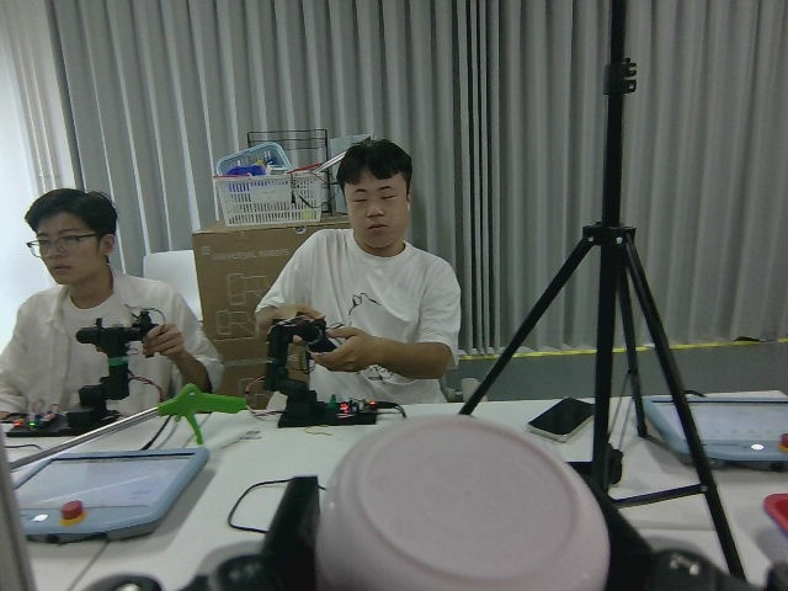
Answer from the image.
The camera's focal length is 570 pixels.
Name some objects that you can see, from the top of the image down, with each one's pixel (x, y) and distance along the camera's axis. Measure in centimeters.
1. blue plastic basket: [271, 154]; 274.3 cm
2. white plastic basket: [286, 198]; 261.9 cm
3. eyeglasses: [65, 244]; 140.2 cm
4. black tripod: [621, 264]; 70.3 cm
5. cardboard box: [237, 266]; 252.6 cm
6. black smartphone: [564, 419]; 108.5 cm
7. blue tablet device: [744, 430]; 96.7 cm
8. blue tablet device: [111, 495]; 87.3 cm
9. red plastic object: [72, 510]; 80.5 cm

